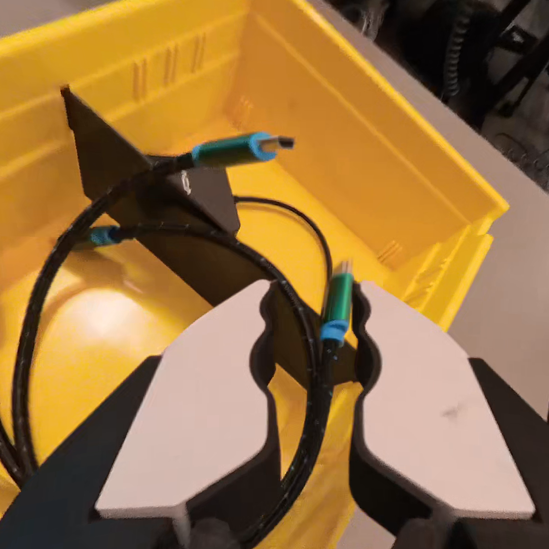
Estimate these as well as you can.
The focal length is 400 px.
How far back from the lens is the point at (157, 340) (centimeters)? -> 24.0 centimeters
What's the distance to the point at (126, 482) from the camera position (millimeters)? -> 67 millimeters
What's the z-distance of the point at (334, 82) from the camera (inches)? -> 10.5 inches
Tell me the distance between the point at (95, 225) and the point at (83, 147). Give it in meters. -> 0.050 meters
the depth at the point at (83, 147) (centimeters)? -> 22.2 centimeters
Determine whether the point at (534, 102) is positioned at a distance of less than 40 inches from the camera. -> No
